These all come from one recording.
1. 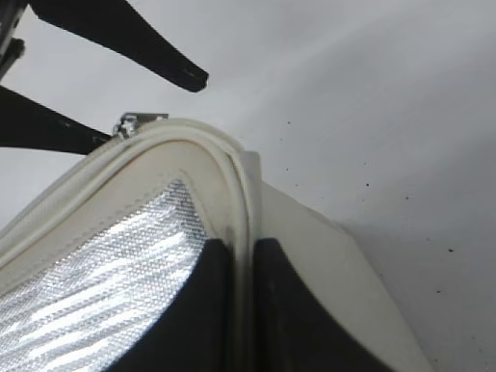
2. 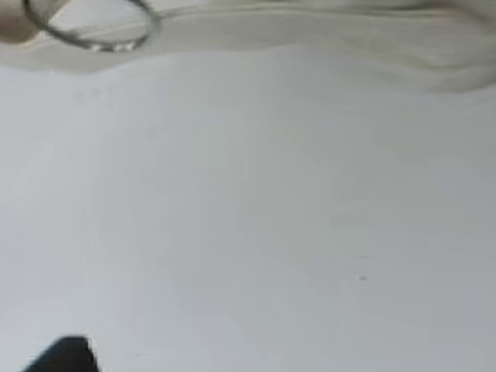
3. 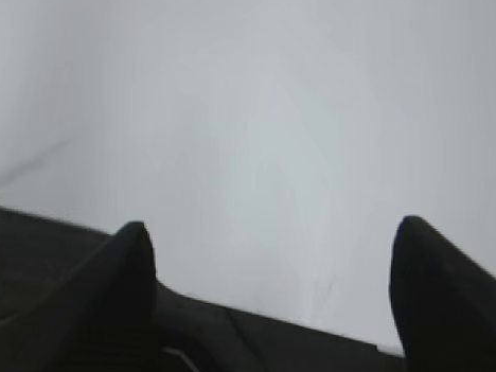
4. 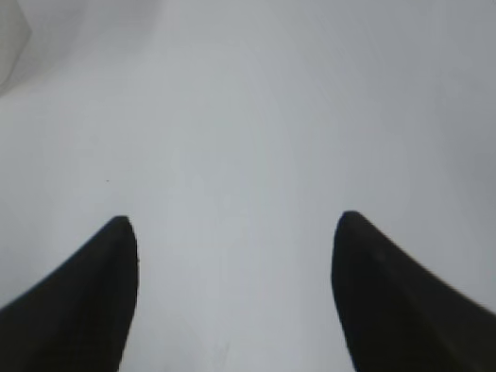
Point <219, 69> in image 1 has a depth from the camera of 0.286 m.
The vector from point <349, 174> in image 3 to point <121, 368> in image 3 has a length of 0.238 m.
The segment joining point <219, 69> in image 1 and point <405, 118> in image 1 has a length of 0.116 m.
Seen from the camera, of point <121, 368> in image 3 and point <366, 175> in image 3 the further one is point <366, 175> in image 3.
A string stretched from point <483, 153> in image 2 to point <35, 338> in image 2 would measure 0.172 m.
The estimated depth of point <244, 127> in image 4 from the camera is 0.401 m.
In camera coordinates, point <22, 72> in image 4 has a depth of 0.427 m.
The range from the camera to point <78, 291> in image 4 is 0.084 m.
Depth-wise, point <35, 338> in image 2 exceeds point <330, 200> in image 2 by 0.061 m.
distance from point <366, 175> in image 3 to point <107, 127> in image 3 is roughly 0.168 m
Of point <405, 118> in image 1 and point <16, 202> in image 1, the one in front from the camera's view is point <405, 118> in image 1.
